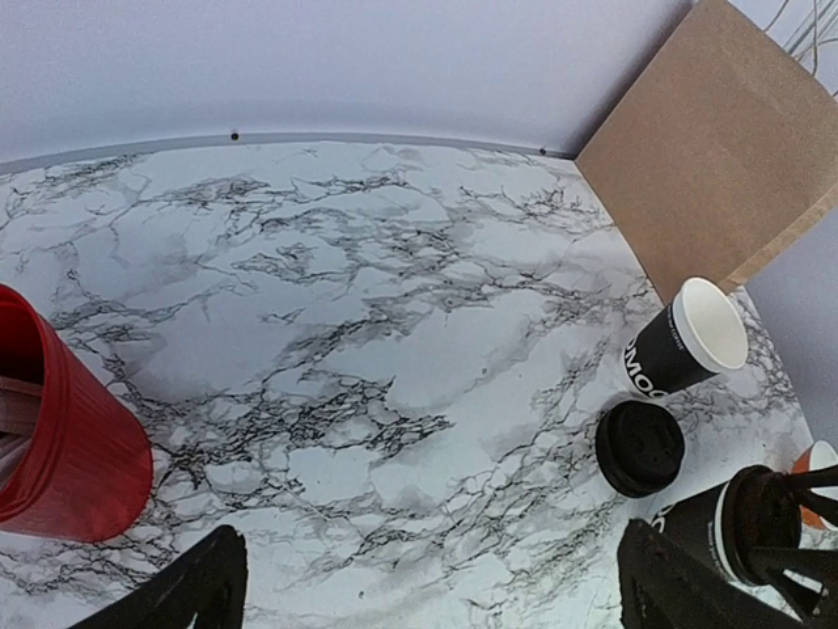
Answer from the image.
how much to nudge the hand left or right for the black lid at <638, 435>
180 mm to the right
Would a move to the left bring the gripper in line with the black cup at <746, 514>? (Y/N)
N
if the hand moves 200 mm straight ahead, does it still fall short of the black cup at <746, 514>
(Y/N)
N
Estimate the straight-line distance from the gripper tips to the glossy red cup at <80, 485>.
173 mm
Would moving the gripper 270 mm in its pointing direction leave it still before the black lid at <638, 435>? (Y/N)
N
